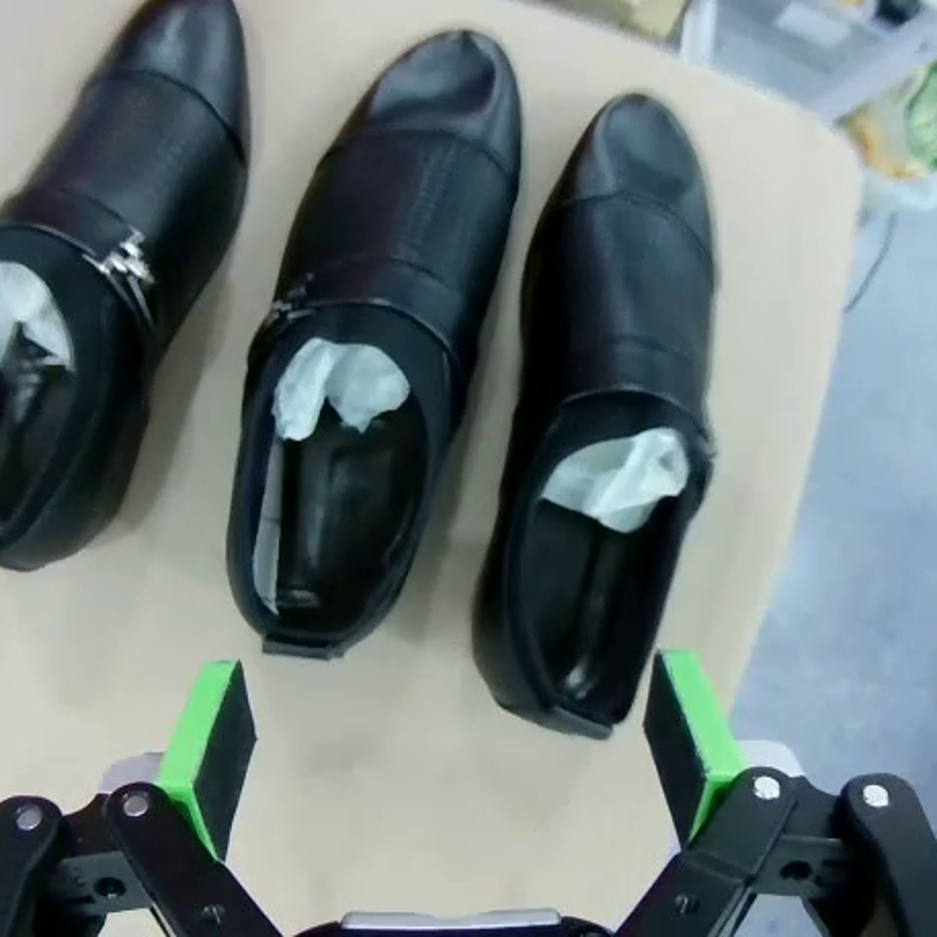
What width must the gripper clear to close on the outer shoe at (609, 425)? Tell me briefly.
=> Around 3 inches, I'd say.
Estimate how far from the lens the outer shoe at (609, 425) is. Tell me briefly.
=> Close to 9 inches.
